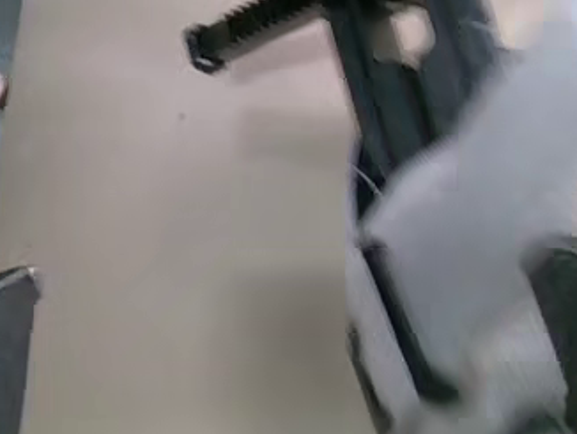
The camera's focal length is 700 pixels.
distance from camera to the surface at 377,23? Give it in cm. -> 14.3 cm.
Estimate, in the real 3D scene, the distance from the surface at 275,20 to the surface at 193,39. Give it in cm. -> 2.5 cm.
What's the camera depth reading for the surface at 395,332? Give it in cm. -> 11.2 cm.
Measure the surface at 567,82 to the surface at 466,82, straight line. Give it in cm. -> 4.5 cm.
Seen from the camera, which is farther off, the surface at 567,82 or the surface at 193,39? -> The surface at 193,39.
If you measured straight from the surface at 59,13 to the surface at 377,23 with a ruler, what would you get? Give it in cm. -> 14.4 cm.
